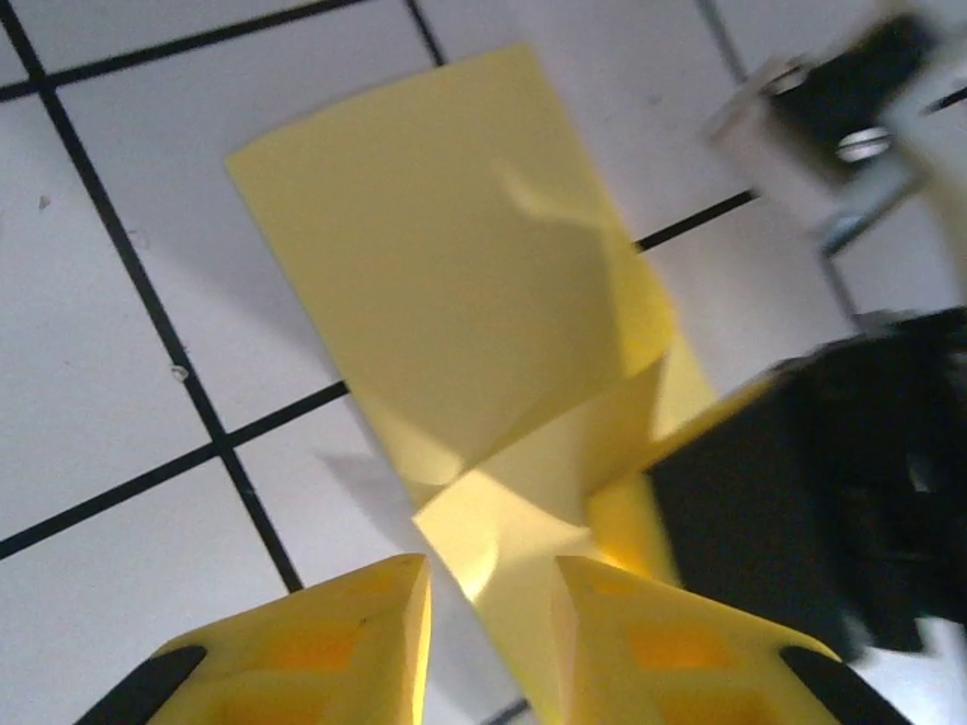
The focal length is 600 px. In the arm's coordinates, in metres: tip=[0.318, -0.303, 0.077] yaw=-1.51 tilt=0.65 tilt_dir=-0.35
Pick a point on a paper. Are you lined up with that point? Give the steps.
Paper: at (440, 257)
Going straight down, the gripper lands at: (412, 526)
Gap right in the image ~ 0.007 m
Gap up in the image ~ 0.075 m
Image right, in the arm's axes = (cos(yaw), sin(yaw)) = (cos(-1.51), sin(-1.51)) = (0.061, -0.998)
Image up, in the arm's axes = (-sin(yaw), cos(yaw)) = (0.998, 0.061)
Move = gap right * image right + gap up * image up = 0.007 * (0.061, -0.998) + 0.075 * (0.998, 0.061) = (0.075, -0.002) m
Target = tip + move = (0.318, -0.303) + (0.075, -0.002) = (0.393, -0.305) m
Distance to move = sqrt(0.075**2 + (-0.002)**2) = 0.075 m
Lined up (within 0.02 m)? 0.075 >= 0.02, so no
